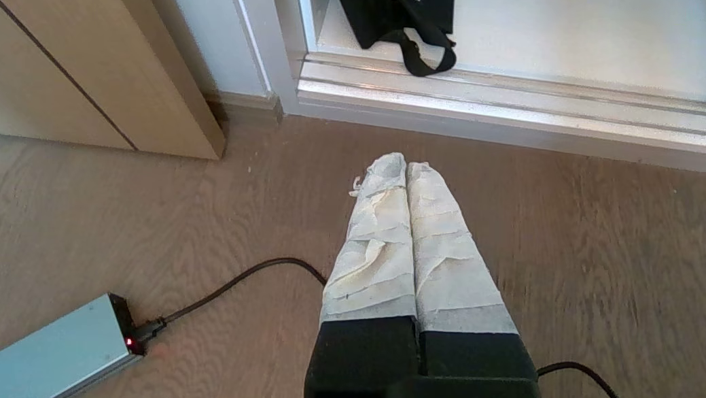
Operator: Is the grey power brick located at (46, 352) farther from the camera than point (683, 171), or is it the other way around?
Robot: Point (683, 171)
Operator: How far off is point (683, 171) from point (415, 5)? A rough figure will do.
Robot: ~59cm
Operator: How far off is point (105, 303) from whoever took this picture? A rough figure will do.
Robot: ~68cm
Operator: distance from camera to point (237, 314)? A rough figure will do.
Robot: ~72cm
